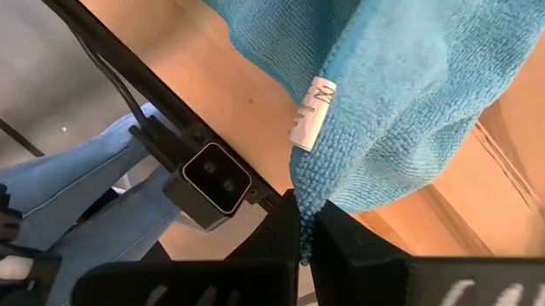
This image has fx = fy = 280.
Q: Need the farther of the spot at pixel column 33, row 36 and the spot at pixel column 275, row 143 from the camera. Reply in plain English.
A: Farther: the spot at pixel column 33, row 36
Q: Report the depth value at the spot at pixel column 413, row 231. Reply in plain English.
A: Maybe 20.7 cm.
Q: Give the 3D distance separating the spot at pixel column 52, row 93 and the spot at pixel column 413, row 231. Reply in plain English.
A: About 167.3 cm apart.
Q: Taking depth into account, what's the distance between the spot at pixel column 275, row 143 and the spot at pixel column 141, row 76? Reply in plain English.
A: They're about 10.9 cm apart.
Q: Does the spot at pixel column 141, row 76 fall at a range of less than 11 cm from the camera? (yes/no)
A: No.
